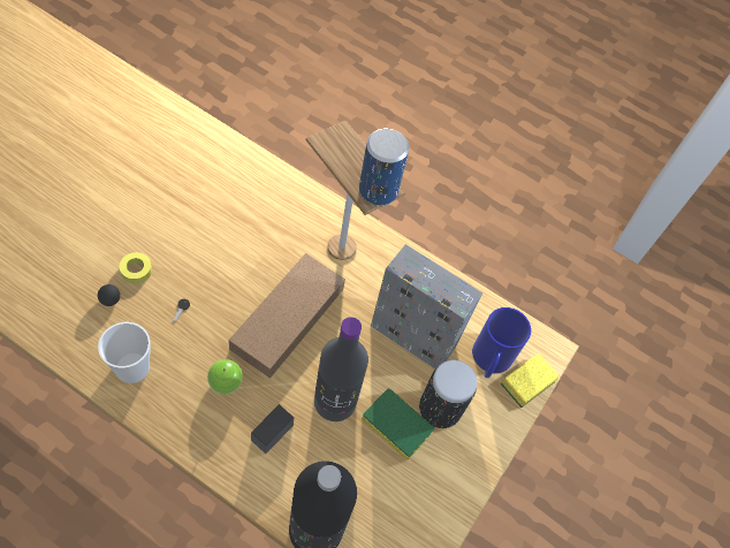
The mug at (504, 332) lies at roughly 1.48 metres from the camera.
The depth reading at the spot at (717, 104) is 1.90 metres.
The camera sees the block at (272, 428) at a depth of 1.32 metres.
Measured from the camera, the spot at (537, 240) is 2.46 metres away.
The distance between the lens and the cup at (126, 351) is 1.40 metres.
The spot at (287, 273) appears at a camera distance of 1.53 metres.
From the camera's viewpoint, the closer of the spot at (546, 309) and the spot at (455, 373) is the spot at (455, 373).
